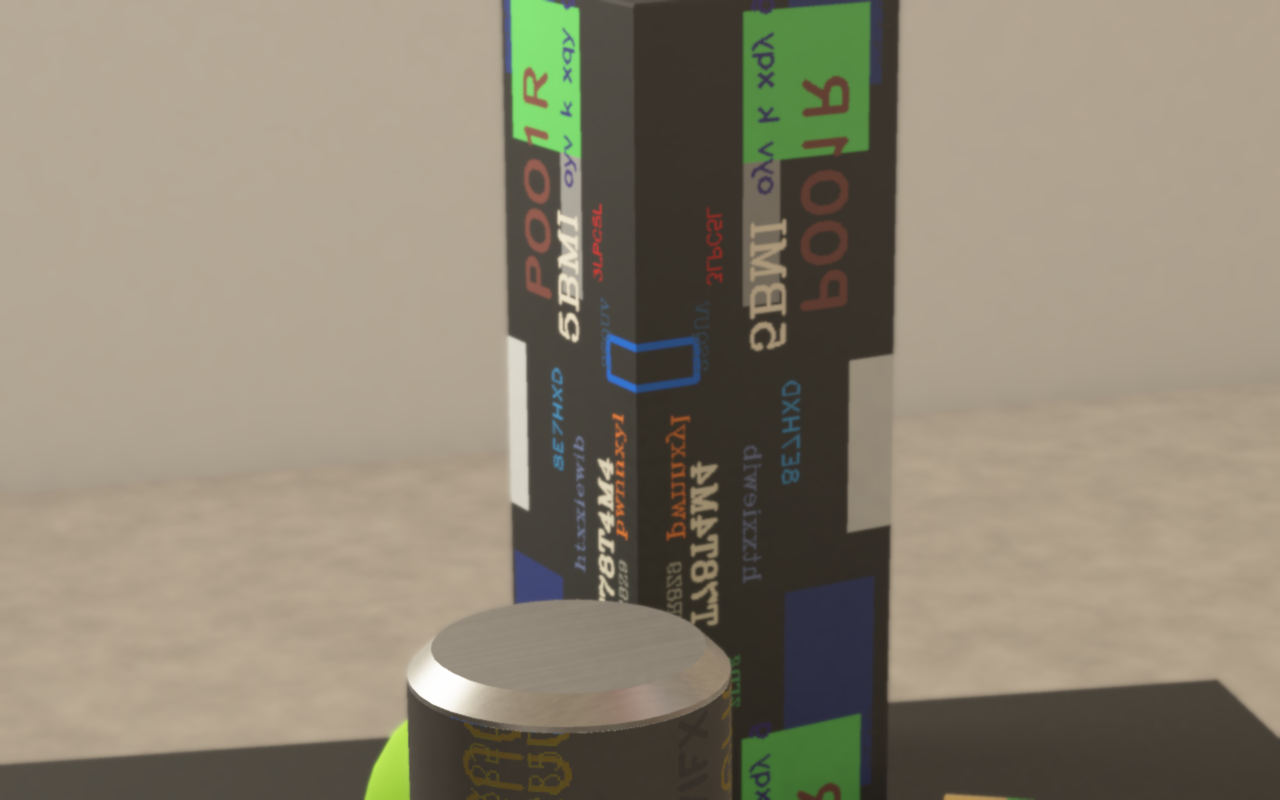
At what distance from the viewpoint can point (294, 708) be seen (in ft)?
8.71

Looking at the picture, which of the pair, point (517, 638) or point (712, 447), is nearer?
point (517, 638)

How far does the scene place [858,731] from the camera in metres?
0.72

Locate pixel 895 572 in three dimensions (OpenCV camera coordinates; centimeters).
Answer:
(27.2, 18.4, 303.1)

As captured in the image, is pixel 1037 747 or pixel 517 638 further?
pixel 1037 747

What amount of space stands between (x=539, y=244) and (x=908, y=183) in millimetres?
2905

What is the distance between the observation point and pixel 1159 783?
29.56 inches

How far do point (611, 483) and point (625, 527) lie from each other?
1.1 centimetres

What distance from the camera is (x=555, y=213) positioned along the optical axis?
69.0 centimetres

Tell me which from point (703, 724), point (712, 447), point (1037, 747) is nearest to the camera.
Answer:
point (703, 724)

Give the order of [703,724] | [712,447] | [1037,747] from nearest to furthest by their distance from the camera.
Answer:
1. [703,724]
2. [712,447]
3. [1037,747]

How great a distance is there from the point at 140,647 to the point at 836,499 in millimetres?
2199

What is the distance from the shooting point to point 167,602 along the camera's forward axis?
116.26 inches

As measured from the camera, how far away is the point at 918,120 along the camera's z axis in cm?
355.6

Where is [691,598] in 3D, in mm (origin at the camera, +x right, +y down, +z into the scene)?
(12, 48, 687)

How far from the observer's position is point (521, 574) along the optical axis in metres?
0.73

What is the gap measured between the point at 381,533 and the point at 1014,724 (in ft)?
7.93

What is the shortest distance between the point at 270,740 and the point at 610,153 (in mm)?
1979

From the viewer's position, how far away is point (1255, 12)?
11.990 ft

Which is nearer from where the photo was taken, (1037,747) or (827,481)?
(827,481)

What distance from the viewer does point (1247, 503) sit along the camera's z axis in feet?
10.71

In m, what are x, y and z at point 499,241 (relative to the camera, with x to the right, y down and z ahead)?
(-0.170, -0.192, 3.436)

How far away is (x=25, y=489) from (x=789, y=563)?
108.31 inches
